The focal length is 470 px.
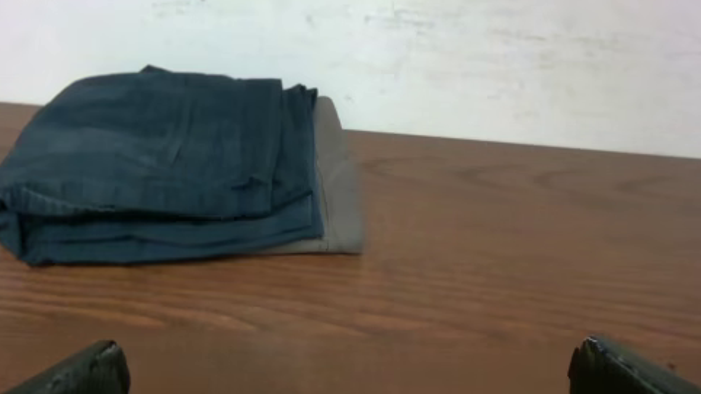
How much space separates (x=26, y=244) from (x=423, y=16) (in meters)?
0.45

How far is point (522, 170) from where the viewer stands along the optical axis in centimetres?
56.5

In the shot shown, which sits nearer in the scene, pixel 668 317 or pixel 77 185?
pixel 77 185

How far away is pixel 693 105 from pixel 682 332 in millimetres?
380

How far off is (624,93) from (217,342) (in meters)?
0.56

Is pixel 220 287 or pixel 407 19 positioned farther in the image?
pixel 407 19

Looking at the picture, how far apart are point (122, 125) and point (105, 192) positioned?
10.2cm

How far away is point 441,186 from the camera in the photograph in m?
0.51

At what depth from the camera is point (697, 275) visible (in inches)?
16.64

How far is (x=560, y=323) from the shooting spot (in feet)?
1.15

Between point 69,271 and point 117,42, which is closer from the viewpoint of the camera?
point 69,271

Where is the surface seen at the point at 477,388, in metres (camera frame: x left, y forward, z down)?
(-0.080, 0.295, 0.120)

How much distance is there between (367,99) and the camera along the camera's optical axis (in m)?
0.59

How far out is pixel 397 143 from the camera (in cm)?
59.6

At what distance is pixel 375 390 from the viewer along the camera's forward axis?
0.29m

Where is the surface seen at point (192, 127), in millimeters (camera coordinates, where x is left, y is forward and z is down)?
(150, 448, -66)

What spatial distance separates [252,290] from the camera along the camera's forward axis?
1.149 feet
